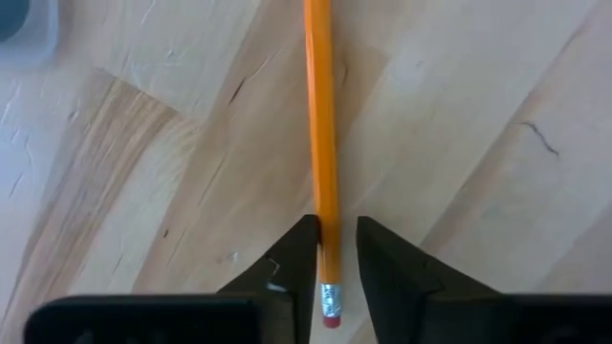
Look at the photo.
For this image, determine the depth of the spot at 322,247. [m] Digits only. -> 0.110
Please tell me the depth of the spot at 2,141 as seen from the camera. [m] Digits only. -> 0.110
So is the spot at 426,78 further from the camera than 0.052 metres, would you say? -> yes
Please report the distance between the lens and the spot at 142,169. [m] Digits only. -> 0.111
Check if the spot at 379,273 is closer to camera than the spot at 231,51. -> yes
